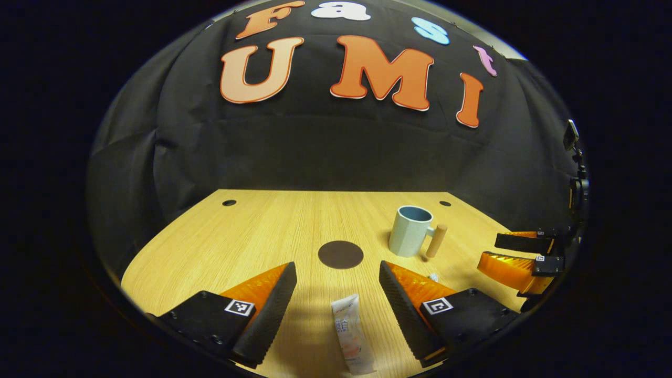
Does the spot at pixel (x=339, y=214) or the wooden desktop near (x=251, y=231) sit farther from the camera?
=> spot at pixel (x=339, y=214)
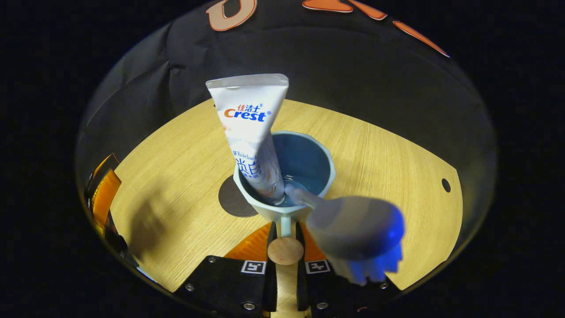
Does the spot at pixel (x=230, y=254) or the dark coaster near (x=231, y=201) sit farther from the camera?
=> dark coaster near (x=231, y=201)
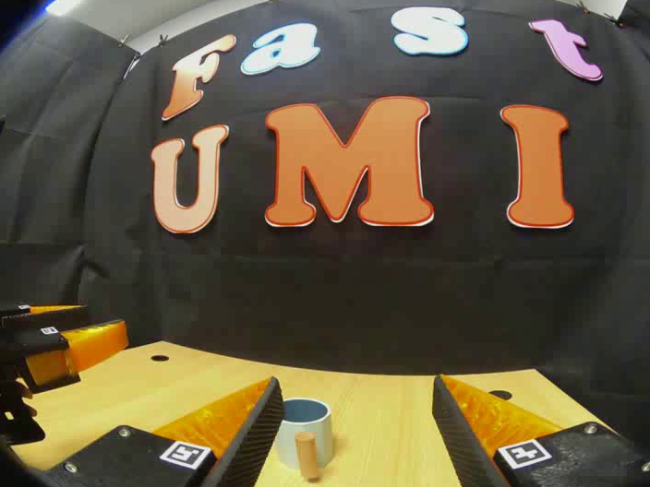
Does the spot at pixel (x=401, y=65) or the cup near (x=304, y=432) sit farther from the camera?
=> spot at pixel (x=401, y=65)
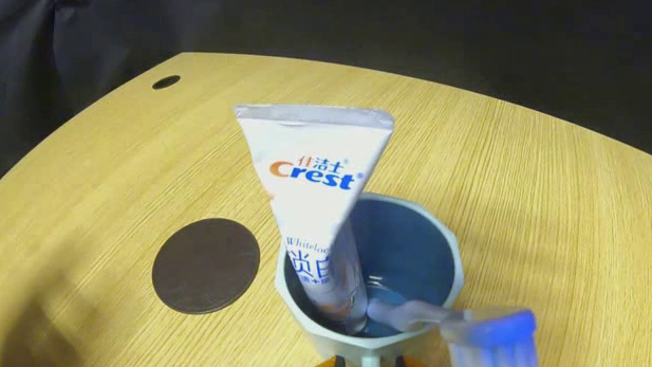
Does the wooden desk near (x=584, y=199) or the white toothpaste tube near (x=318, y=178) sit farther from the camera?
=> wooden desk
